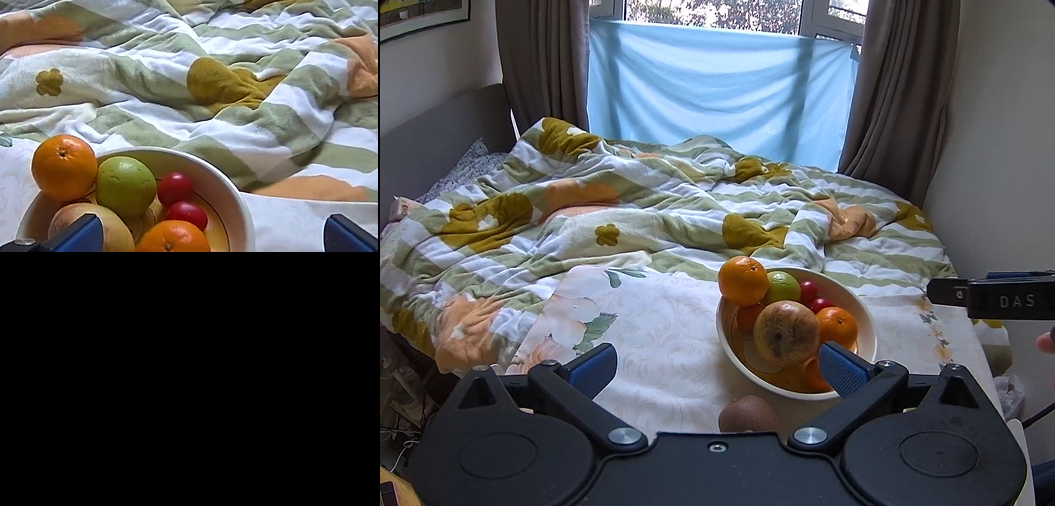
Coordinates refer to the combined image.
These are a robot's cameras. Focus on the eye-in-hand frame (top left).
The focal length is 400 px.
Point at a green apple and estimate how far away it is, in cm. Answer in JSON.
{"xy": [127, 186], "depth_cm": 32.4}
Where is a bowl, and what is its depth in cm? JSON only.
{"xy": [241, 224], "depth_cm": 31.3}
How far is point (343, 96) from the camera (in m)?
0.74
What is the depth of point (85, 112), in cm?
74.9
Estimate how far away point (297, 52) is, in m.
0.84
